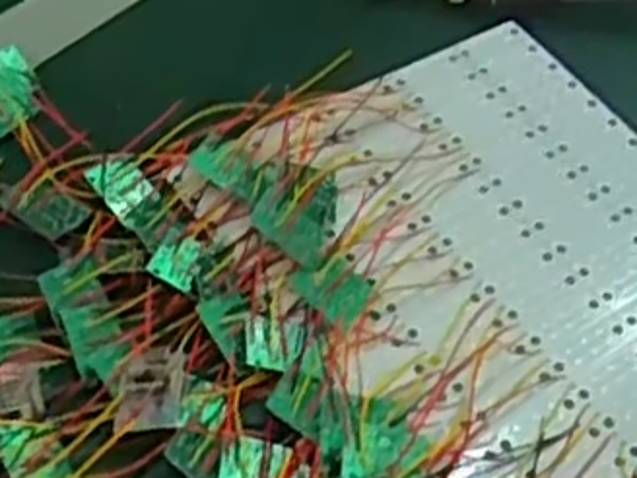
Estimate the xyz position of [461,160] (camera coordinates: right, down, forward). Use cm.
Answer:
(7.3, -4.0, 58.8)

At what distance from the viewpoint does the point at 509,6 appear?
2.165 feet

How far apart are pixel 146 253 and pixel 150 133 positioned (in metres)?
0.069

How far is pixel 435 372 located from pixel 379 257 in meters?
0.063

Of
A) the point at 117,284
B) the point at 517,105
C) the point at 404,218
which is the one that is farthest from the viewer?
the point at 517,105

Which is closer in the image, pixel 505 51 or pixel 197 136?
pixel 197 136

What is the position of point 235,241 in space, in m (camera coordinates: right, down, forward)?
(-0.038, 0.001, 0.527)

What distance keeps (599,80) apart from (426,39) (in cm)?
10.8

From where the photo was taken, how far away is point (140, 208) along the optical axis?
51.9 centimetres

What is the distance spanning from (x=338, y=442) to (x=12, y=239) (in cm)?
17.3

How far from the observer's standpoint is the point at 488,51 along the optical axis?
646 mm

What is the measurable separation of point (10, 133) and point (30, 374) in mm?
137

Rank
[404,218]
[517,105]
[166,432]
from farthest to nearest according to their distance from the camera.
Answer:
[517,105], [404,218], [166,432]

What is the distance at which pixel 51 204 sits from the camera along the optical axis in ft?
1.727

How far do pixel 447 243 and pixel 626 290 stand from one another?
8.7 cm

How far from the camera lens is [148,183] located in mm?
539

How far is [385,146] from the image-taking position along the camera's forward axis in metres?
0.582

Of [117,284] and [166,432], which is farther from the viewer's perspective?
[117,284]

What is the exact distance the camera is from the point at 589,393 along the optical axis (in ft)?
1.692

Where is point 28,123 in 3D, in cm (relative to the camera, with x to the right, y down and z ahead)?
(-14.0, -5.6, 55.7)

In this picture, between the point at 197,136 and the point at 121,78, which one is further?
the point at 121,78

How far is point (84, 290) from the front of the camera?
49.1 cm

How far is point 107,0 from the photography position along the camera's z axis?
2.154 ft
